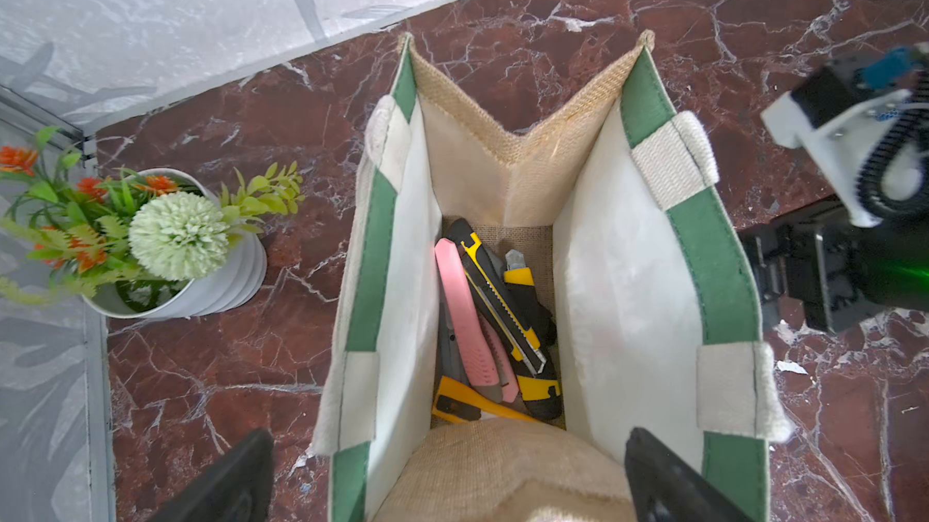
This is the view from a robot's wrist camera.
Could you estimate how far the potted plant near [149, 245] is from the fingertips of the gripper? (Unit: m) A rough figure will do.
roughly 0.27 meters
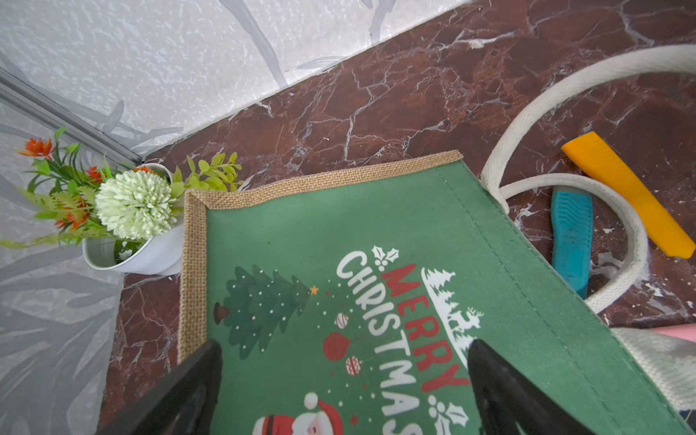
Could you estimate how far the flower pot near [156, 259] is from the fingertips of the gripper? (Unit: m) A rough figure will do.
roughly 0.29 meters
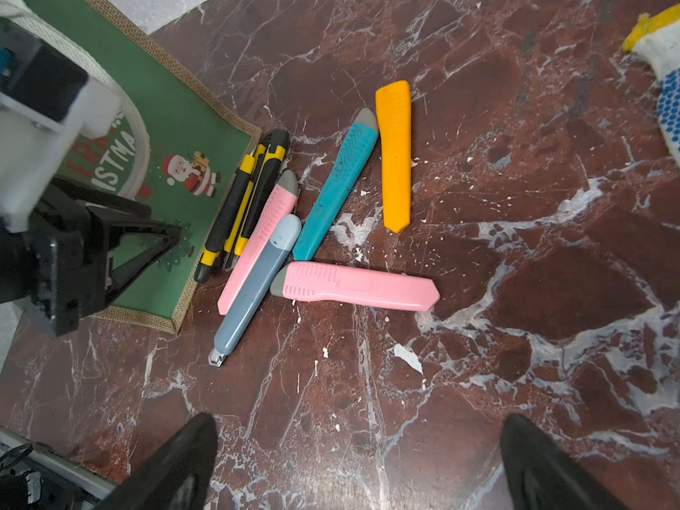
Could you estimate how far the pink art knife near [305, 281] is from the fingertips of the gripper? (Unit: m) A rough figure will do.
roughly 0.20 meters
